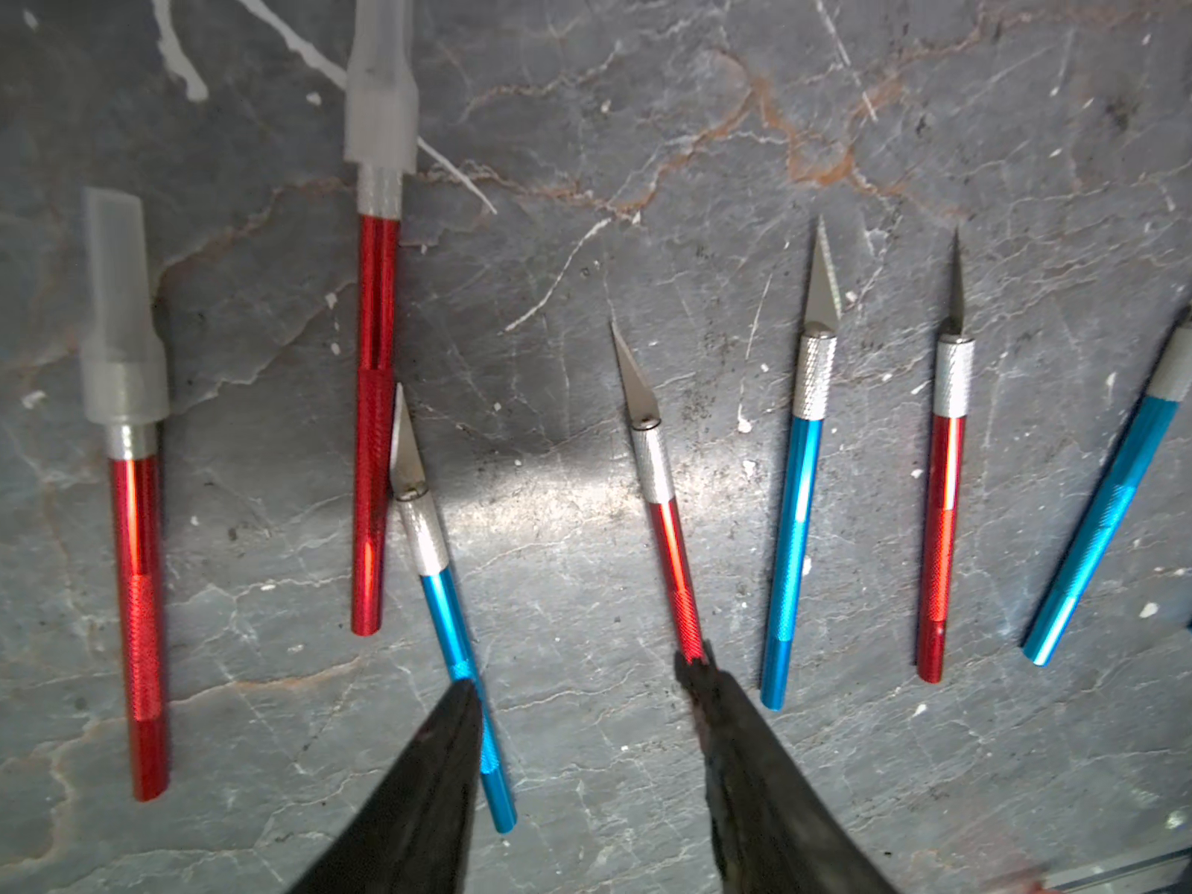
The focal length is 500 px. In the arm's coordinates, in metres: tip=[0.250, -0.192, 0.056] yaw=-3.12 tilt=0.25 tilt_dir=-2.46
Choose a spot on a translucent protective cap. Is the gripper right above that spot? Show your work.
Translucent protective cap: pixel (123, 352)
Spot straight below the gripper: (559, 571)
Offset right in the picture ≈ -0.082 m
Offset up in the picture ≈ 0.063 m
Picture right, in the arm's axes = (cos(yaw), sin(yaw)) = (cos(-3.12), sin(-3.12)) = (-1.000, -0.022)
Picture up, in the arm's axes = (-sin(yaw), cos(yaw)) = (0.022, -1.000)
Move = offset right × picture right + offset up × picture up = -0.082 × (-1.000, -0.022) + 0.063 × (0.022, -1.000) = (0.083, -0.061) m
Target = tip + move = (0.250, -0.192) + (0.083, -0.061) = (0.333, -0.253) m
Length of the move = √(0.083² + (-0.061)²) = 0.103 m
Lined up (within 0.02 m)? 0.103 ≥ 0.02, so no
